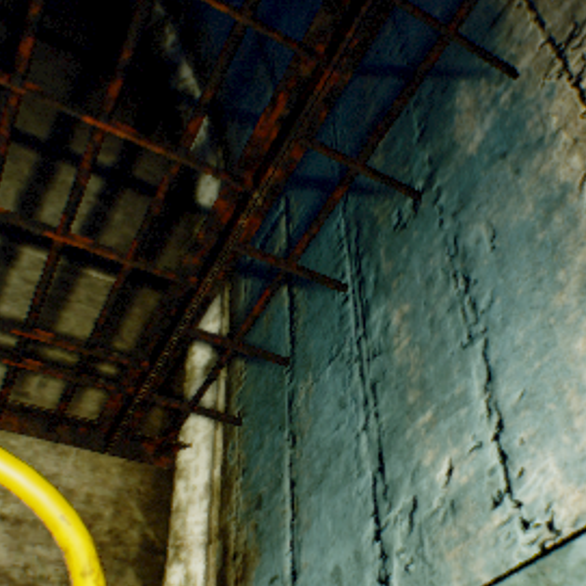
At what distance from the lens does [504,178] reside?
48.0 inches

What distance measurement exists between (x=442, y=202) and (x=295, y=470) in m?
0.69

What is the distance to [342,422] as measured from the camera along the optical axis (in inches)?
57.2

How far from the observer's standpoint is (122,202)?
9.60ft

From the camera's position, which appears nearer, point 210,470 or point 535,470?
point 535,470

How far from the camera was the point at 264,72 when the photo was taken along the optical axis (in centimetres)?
295

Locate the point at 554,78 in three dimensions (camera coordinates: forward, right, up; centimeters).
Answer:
(119, 45, 35)

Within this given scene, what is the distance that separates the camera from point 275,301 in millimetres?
2109

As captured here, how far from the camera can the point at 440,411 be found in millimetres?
1146

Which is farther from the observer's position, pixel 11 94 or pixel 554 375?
pixel 11 94

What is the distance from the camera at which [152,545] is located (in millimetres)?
1969

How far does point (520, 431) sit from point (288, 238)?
1333mm

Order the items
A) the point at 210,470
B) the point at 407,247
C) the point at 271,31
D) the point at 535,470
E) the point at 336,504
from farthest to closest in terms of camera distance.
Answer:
the point at 210,470, the point at 407,247, the point at 336,504, the point at 271,31, the point at 535,470

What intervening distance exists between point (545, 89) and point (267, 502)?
1.10m

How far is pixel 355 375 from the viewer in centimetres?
147

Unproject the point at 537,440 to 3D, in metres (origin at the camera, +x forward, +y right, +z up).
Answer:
(0.92, 0.34, -0.21)

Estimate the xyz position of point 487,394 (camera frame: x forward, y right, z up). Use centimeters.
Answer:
(105, 31, -16)

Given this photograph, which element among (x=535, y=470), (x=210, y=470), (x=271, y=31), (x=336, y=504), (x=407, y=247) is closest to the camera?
(x=535, y=470)

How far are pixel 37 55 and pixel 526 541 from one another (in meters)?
3.13

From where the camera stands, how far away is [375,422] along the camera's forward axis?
1.33 meters

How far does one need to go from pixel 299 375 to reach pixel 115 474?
0.72m

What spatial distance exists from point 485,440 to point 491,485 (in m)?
0.08

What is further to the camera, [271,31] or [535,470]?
[271,31]
